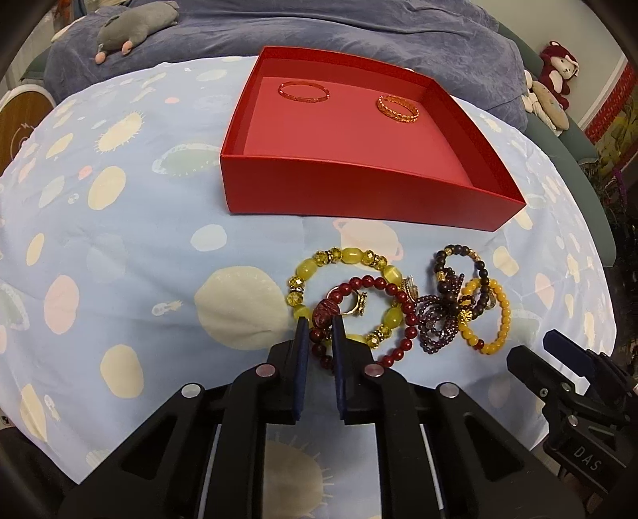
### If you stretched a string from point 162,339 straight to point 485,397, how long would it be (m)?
0.217 m.

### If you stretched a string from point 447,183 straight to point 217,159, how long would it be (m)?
0.172 m.

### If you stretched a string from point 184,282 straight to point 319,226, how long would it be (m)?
0.094 m.

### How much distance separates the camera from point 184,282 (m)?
0.130 m.

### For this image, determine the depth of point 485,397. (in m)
0.128 m.

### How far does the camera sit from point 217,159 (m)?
0.175 m.

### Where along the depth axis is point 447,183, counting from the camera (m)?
0.137 m.

